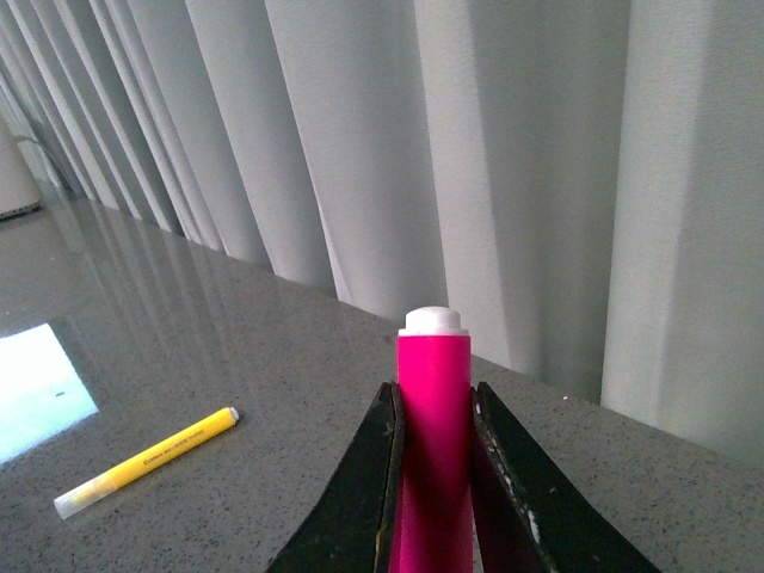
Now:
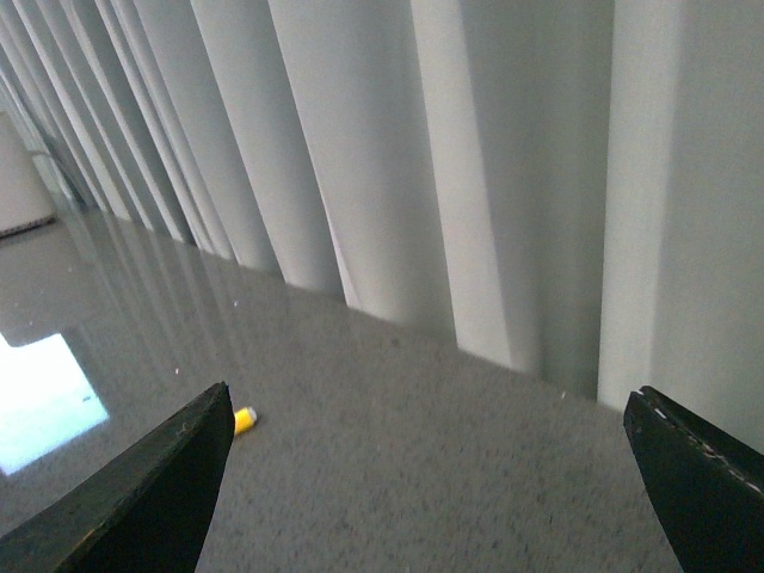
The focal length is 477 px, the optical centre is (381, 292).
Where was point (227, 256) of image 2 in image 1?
[215, 247]
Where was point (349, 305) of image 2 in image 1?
[340, 298]
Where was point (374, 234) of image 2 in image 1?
[367, 225]
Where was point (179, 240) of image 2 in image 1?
[167, 230]
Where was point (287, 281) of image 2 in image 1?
[276, 273]
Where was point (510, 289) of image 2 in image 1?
[510, 284]
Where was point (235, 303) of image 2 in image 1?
[222, 296]
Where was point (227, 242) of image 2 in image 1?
[215, 233]
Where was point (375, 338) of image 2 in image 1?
[367, 334]
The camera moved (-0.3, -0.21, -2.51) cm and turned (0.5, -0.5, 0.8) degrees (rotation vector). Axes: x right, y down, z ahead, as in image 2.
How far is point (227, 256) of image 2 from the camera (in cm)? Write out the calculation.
In image 1: (215, 247)
Lens distortion: small
With the camera's turn undone = (215, 247) rotated by (-0.5, 0.5, -0.8) degrees = (219, 254)
Shift in x = 219 - 227 = -8 px, too small to triangulate
Depth by eye ~ 80.2 cm
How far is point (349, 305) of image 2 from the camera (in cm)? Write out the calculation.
In image 1: (340, 298)
Lens distortion: small
With the camera's turn undone = (340, 298) rotated by (-0.5, 0.5, -0.8) degrees = (344, 303)
Shift in x = 344 - 349 = -5 px, too small to triangulate
Depth by eye ~ 58.0 cm
